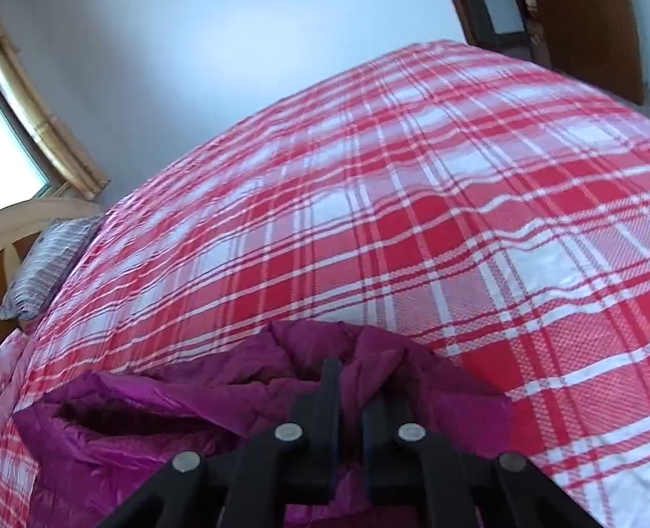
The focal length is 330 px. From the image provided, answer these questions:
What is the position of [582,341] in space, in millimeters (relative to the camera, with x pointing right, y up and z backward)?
(150, -43, -145)

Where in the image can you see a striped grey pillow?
(49, 268)

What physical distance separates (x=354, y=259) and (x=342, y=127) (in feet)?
1.206

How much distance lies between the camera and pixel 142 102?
1.868 m

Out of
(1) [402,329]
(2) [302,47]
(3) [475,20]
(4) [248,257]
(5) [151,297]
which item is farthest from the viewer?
(3) [475,20]

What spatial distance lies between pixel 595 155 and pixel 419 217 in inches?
8.08

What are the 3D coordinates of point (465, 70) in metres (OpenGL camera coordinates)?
(0.279, 0.404, -0.547)

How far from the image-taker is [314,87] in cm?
104.8

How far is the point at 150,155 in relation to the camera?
2124mm

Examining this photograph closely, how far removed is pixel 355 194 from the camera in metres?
0.371

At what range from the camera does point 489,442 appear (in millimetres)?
128

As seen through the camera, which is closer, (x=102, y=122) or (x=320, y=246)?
(x=320, y=246)

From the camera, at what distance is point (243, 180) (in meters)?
0.595

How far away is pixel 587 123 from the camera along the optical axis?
0.277 meters

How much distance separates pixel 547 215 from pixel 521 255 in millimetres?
52

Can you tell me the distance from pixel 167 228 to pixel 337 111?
17.47 inches

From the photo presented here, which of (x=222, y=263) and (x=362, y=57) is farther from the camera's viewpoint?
(x=362, y=57)

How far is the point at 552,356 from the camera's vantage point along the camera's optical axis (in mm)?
152
